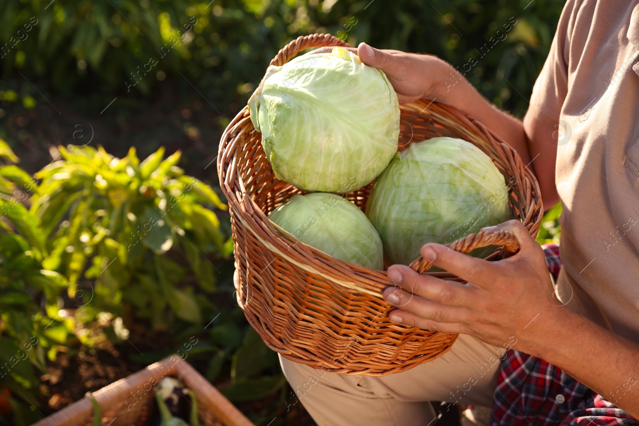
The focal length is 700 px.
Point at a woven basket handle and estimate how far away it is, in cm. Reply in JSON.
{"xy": [475, 243], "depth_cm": 69.1}
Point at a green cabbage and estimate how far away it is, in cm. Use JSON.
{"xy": [326, 121], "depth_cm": 81.9}
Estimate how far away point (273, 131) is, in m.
0.827
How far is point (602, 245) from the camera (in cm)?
82.6
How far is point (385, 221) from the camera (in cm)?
85.9
